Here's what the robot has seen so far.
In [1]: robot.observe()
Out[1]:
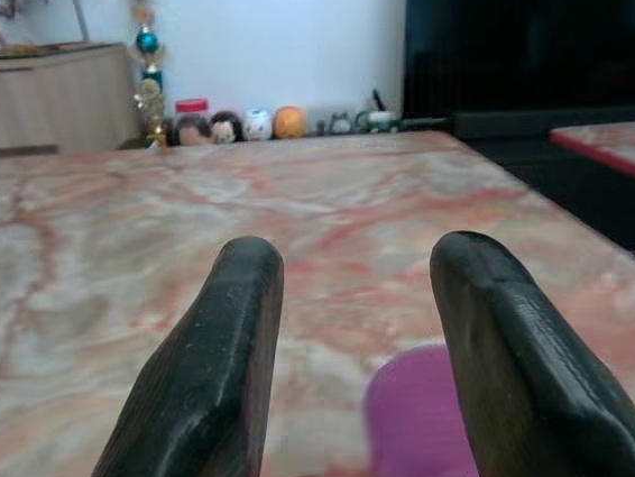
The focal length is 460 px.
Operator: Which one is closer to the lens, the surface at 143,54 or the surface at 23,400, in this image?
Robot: the surface at 23,400
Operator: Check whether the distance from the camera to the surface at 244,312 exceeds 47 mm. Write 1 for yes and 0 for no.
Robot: 1
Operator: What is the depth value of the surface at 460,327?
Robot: 87 mm
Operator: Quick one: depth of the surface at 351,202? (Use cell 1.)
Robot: 579 mm
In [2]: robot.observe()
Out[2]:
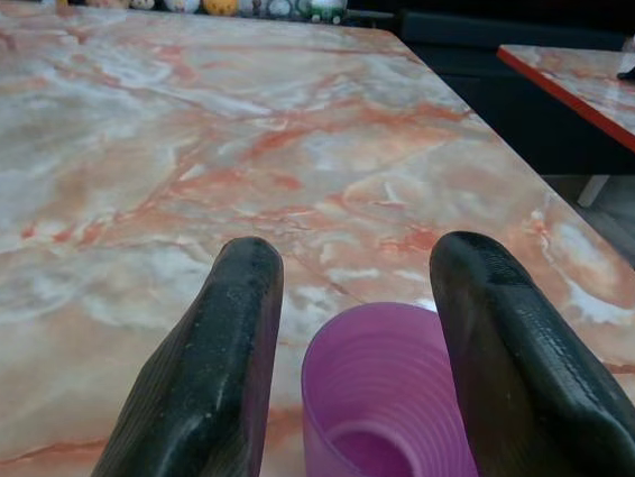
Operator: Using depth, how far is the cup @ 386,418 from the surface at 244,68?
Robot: 512 mm
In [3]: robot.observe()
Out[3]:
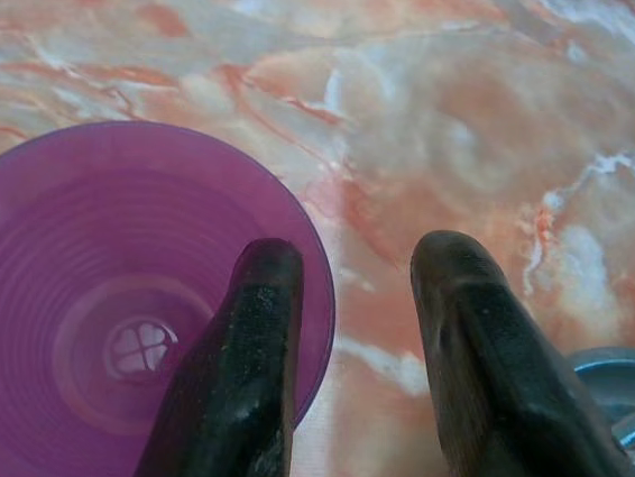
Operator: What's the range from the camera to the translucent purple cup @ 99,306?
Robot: 141 mm
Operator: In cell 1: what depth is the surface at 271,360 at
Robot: 88 mm
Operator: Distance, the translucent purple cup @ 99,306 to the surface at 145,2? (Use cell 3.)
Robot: 169 mm
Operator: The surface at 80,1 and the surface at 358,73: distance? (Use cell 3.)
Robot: 143 mm
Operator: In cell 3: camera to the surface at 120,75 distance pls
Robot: 208 mm
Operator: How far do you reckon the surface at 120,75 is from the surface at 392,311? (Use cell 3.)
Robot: 162 mm
